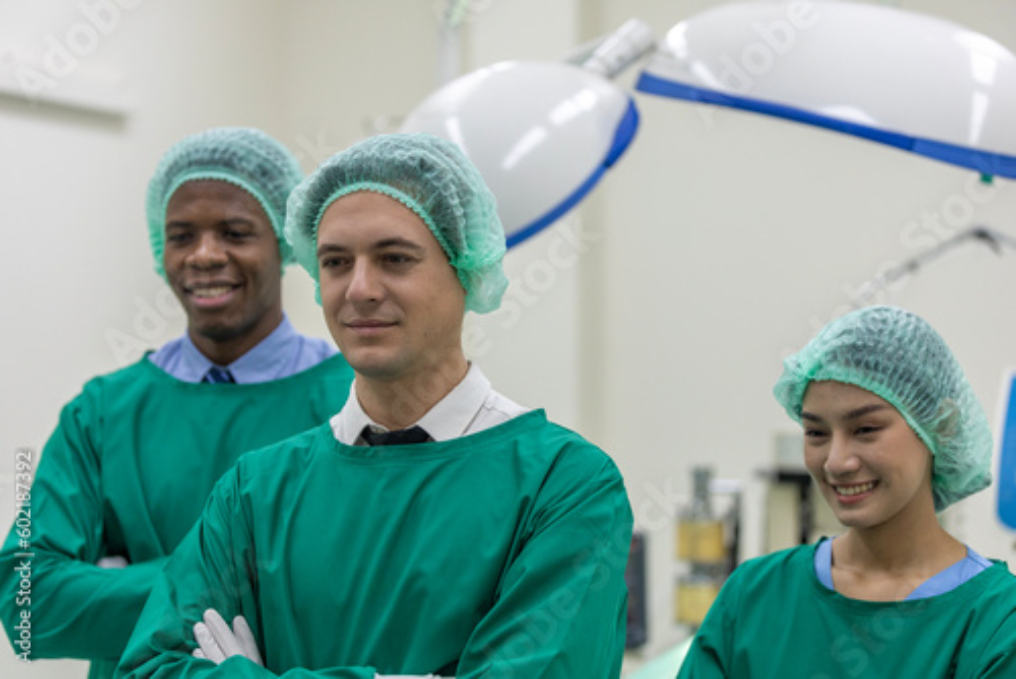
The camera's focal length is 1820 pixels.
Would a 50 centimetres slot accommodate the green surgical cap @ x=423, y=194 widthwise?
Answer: yep
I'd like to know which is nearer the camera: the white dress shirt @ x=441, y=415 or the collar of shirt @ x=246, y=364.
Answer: the white dress shirt
